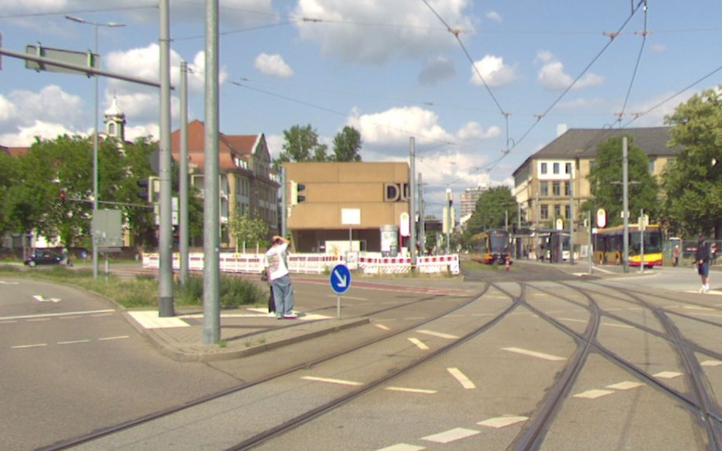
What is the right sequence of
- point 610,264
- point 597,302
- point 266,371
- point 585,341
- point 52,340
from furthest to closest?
point 610,264 → point 597,302 → point 52,340 → point 585,341 → point 266,371

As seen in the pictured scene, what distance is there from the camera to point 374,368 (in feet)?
35.9

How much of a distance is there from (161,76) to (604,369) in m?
13.6

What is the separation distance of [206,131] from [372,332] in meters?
5.40

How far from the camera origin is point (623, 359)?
11028 millimetres

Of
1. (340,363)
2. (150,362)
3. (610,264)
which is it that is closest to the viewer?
(340,363)

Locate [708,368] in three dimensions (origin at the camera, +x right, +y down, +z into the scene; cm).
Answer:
(440, 176, 1004)

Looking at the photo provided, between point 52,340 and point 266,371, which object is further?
point 52,340

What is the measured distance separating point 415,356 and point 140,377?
12.2 feet

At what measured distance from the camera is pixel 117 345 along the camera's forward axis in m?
15.2

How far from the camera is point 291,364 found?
11.6 meters

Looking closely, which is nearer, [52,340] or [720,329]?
[720,329]

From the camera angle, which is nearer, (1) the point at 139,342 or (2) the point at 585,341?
(2) the point at 585,341

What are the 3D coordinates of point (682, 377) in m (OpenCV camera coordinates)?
(3.75, 1.72, 9.27)

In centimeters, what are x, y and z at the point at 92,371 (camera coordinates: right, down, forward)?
(-362, 195, 1197)

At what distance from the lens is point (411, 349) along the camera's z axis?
13.0 m

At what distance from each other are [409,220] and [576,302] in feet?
81.1

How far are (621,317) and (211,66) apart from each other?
10958 mm

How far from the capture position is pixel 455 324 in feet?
58.0

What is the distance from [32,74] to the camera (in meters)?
19.1

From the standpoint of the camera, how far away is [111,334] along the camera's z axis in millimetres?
17593

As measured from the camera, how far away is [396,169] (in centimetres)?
6086

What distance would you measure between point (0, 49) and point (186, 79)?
8086 mm
